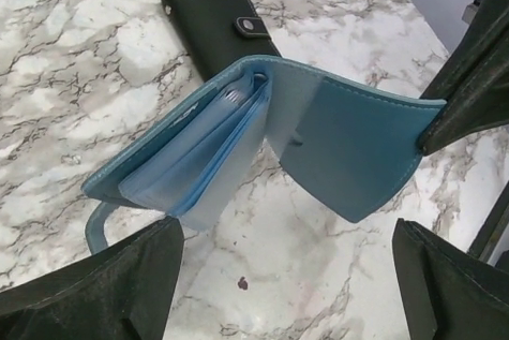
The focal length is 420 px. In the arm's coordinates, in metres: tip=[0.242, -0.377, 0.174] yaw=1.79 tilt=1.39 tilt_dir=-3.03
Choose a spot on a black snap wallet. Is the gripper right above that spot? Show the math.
Black snap wallet: at (216, 21)
Going straight down, the gripper lands at: (167, 305)
Gap right in the picture ≈ -0.003 m
Gap up in the picture ≈ 0.223 m
Picture right, in the arm's axes = (cos(yaw), sin(yaw)) = (cos(1.79), sin(1.79)) = (-0.217, 0.976)
Picture up, in the arm's axes = (-sin(yaw), cos(yaw)) = (-0.976, -0.217)
Move = gap right × picture right + gap up × picture up = -0.003 × (-0.217, 0.976) + 0.223 × (-0.976, -0.217) = (-0.217, -0.051) m
Goal = tip + move = (0.242, -0.377) + (-0.217, -0.051) = (0.025, -0.428) m
Length of the move = √((-0.217)² + (-0.051)²) = 0.223 m
Lined up (within 0.02 m)? 0.223 ≥ 0.02, so no
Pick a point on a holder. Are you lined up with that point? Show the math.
Holder: at (345, 146)
Going straight down, the gripper lands at: (167, 305)
Gap right in the picture ≈ 0.030 m
Gap up in the picture ≈ 0.047 m
Picture right, in the arm's axes = (cos(yaw), sin(yaw)) = (cos(1.79), sin(1.79)) = (-0.217, 0.976)
Picture up, in the arm's axes = (-sin(yaw), cos(yaw)) = (-0.976, -0.217)
Move = gap right × picture right + gap up × picture up = 0.030 × (-0.217, 0.976) + 0.047 × (-0.976, -0.217) = (-0.052, 0.019) m
Goal = tip + move = (0.242, -0.377) + (-0.052, 0.019) = (0.190, -0.358) m
Length of the move = √((-0.052)² + 0.019²) = 0.055 m
Lined up (within 0.02 m)? 0.055 ≥ 0.02, so no
